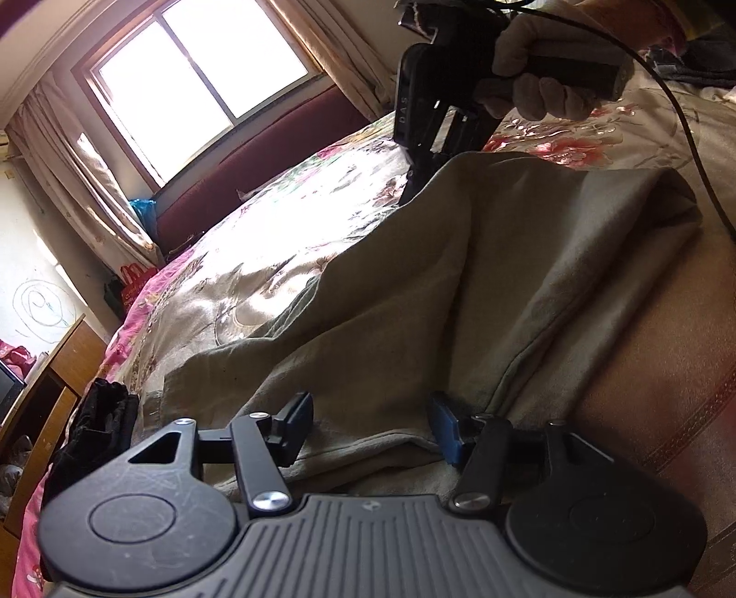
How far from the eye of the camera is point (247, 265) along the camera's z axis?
47.5 centimetres

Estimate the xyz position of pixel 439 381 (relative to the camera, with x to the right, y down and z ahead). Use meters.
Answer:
(0.032, 0.028, 0.153)

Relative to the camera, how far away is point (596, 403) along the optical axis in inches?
4.12

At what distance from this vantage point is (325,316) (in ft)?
0.602

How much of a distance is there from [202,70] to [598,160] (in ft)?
8.387

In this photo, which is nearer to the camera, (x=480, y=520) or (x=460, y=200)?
(x=480, y=520)

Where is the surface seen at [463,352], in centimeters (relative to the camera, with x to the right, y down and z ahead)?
(4.4, 1.5, 15.4)

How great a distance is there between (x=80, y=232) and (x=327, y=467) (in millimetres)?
2551

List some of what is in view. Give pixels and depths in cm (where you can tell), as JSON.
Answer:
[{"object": "window", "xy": [203, 83]}, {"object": "dark red headboard", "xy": [276, 152], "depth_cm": 190.7}, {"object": "black garment", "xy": [97, 428]}, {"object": "olive-grey pants", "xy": [414, 285], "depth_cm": 16.9}]

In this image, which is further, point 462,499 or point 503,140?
point 503,140

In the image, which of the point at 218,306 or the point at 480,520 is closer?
the point at 480,520

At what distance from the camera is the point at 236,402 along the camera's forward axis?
0.610ft

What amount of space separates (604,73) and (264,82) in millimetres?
2462

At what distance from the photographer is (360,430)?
149 millimetres

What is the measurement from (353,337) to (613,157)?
0.895ft

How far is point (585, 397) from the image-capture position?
0.108 metres

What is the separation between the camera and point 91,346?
1.090m

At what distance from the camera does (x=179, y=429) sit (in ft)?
0.272
